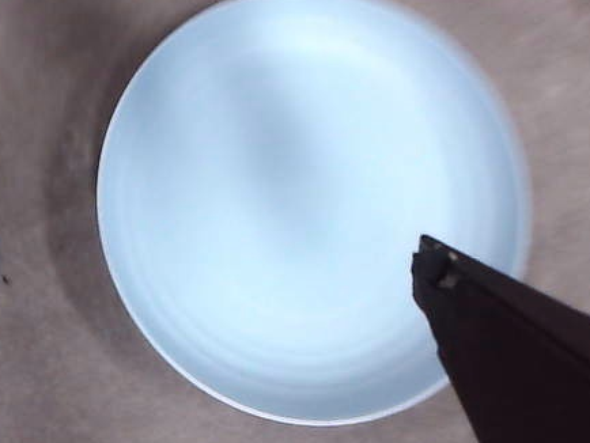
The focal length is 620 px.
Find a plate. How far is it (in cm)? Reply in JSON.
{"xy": [313, 200], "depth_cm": 31.2}
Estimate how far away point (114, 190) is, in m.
0.298
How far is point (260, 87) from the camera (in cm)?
32.5
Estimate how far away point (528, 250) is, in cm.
31.6
